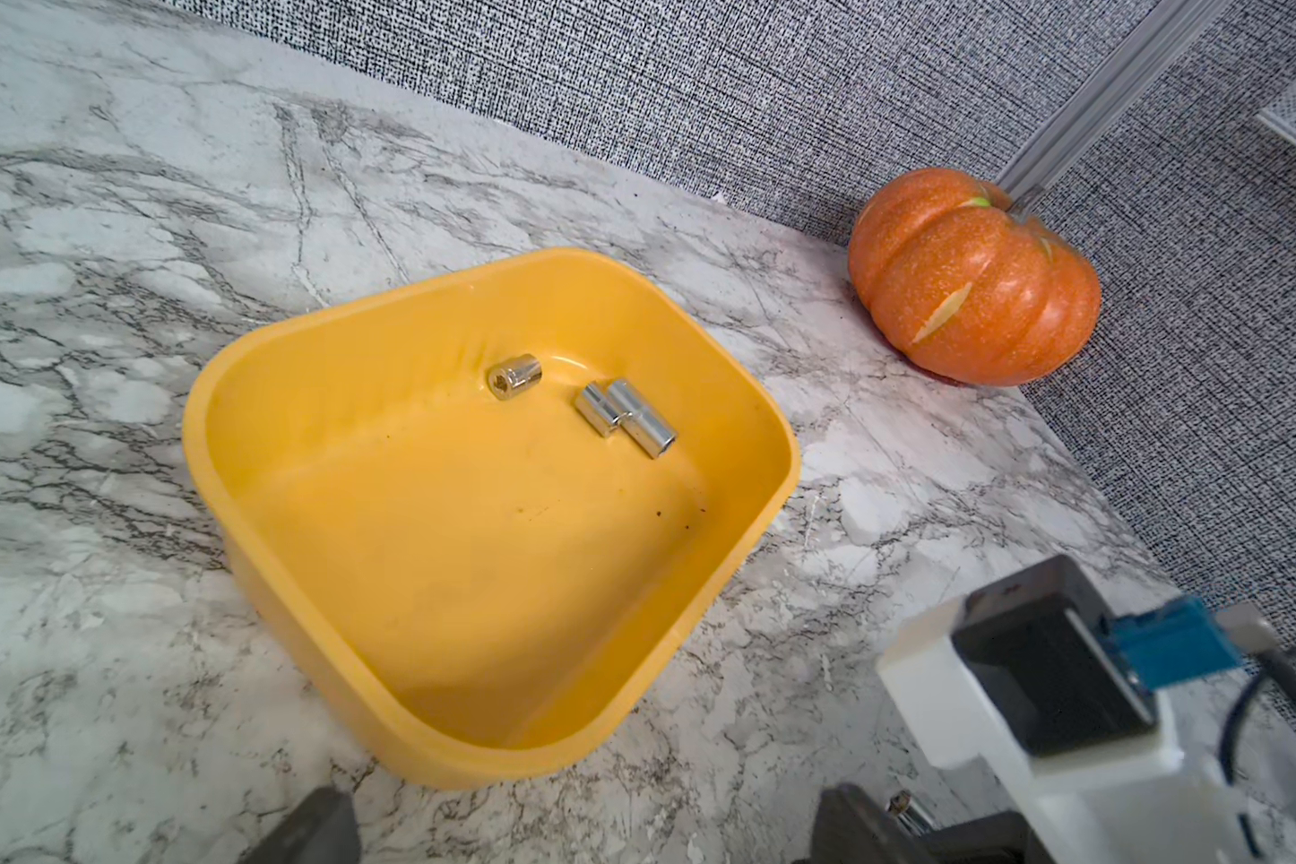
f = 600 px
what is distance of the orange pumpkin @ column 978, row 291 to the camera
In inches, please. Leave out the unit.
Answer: 18.8
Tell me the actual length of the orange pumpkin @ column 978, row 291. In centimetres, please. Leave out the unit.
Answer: 20.6
